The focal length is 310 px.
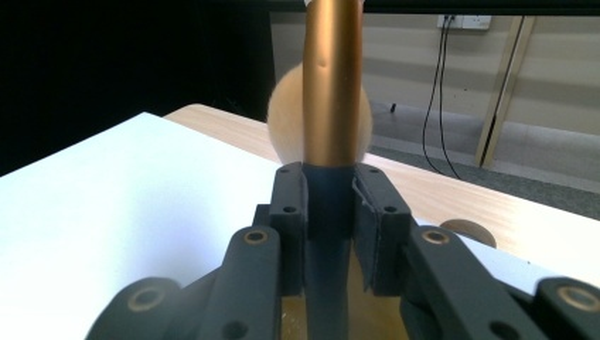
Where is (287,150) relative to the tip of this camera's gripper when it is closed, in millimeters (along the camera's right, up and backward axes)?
(-13, 16, -12)

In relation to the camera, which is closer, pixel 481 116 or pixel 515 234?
pixel 515 234

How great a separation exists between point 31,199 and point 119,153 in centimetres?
11.4

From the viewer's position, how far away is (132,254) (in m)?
0.28

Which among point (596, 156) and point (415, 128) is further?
point (415, 128)

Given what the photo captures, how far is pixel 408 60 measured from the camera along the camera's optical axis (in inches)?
49.50

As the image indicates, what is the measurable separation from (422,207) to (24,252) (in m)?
0.40

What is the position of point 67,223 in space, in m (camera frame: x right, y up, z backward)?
(-0.252, -0.057, -0.331)

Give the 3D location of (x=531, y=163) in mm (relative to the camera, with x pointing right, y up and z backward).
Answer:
(963, 28, -1261)

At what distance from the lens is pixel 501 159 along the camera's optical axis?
4.305ft

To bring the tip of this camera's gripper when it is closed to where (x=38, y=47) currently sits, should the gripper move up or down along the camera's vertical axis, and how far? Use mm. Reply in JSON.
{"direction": "up", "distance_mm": 391}

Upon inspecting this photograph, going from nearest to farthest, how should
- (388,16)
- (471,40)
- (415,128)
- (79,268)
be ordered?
1. (79,268)
2. (471,40)
3. (388,16)
4. (415,128)

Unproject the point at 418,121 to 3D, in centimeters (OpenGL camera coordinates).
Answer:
(59.2, 24.4, -152.0)

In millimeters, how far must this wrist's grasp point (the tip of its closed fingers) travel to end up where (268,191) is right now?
231

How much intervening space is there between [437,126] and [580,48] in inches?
20.51

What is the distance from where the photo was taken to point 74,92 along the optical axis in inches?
41.35

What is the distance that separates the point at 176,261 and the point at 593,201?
1.51 metres

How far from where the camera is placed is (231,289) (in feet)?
0.18

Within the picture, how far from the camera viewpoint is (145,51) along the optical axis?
1.19 metres

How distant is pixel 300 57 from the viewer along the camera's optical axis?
1.53 m

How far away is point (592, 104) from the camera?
101.9 cm

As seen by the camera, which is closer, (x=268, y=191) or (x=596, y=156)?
(x=268, y=191)

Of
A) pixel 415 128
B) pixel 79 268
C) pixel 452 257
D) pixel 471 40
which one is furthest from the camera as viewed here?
pixel 415 128

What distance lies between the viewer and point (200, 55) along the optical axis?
4.574 ft

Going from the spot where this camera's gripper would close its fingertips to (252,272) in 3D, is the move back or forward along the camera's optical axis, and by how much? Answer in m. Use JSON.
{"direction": "back", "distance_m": 0.054}

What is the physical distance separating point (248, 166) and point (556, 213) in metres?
0.33

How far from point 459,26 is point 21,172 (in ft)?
4.18
